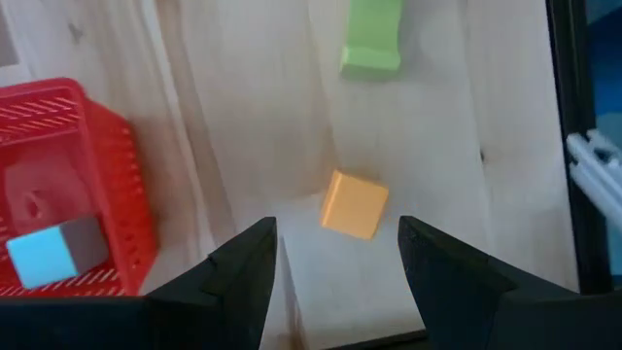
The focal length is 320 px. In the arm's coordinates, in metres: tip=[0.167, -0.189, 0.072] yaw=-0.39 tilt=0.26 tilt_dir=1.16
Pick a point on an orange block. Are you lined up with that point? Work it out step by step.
Orange block: pixel (355, 200)
Spot straight below the gripper: (331, 200)
Error right in the image ≈ 0.013 m
Error up in the image ≈ 0.000 m
Image right, in the arm's axes = (cos(yaw), sin(yaw)) = (cos(-0.39), sin(-0.39)) = (0.925, -0.380)
Image up, in the arm's axes = (-sin(yaw), cos(yaw)) = (0.380, 0.925)
Move = error right * image right + error up * image up = 0.013 * (0.925, -0.380) + 0.000 * (0.380, 0.925) = (0.012, -0.005) m
New position = tip + move = (0.167, -0.189) + (0.012, -0.005) = (0.179, -0.194) m
Distance to move = sqrt(0.012^2 + (-0.005)^2) = 0.013 m
Lined up (within 0.02 m)? 0.013 < 0.02, so yes
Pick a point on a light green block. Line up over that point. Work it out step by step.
Light green block: pixel (370, 53)
Spot straight below the gripper: (331, 200)
Error right in the image ≈ 0.021 m
Error up in the image ≈ 0.081 m
Image right, in the arm's axes = (cos(yaw), sin(yaw)) = (cos(-0.39), sin(-0.39)) = (0.925, -0.380)
Image up, in the arm's axes = (-sin(yaw), cos(yaw)) = (0.380, 0.925)
Move = error right * image right + error up * image up = 0.021 * (0.925, -0.380) + 0.081 * (0.380, 0.925) = (0.050, 0.067) m
New position = tip + move = (0.167, -0.189) + (0.050, 0.067) = (0.217, -0.122) m
Distance to move = sqrt(0.050^2 + 0.067^2) = 0.084 m
Lined up to begin with (within 0.02 m)? 0.084 >= 0.02, so no
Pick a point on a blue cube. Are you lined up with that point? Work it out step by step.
Blue cube: pixel (54, 253)
Spot straight below the gripper: (331, 200)
Error right in the image ≈ -0.152 m
Error up in the image ≈ -0.027 m
Image right, in the arm's axes = (cos(yaw), sin(yaw)) = (cos(-0.39), sin(-0.39)) = (0.925, -0.380)
Image up, in the arm's axes = (-sin(yaw), cos(yaw)) = (0.380, 0.925)
Move = error right * image right + error up * image up = -0.152 * (0.925, -0.380) + (-0.027) * (0.380, 0.925) = (-0.151, 0.033) m
New position = tip + move = (0.167, -0.189) + (-0.151, 0.033) = (0.016, -0.156) m
Distance to move = sqrt((-0.151)^2 + 0.033^2) = 0.155 m
Lined up (within 0.02 m)? 0.155 >= 0.02, so no
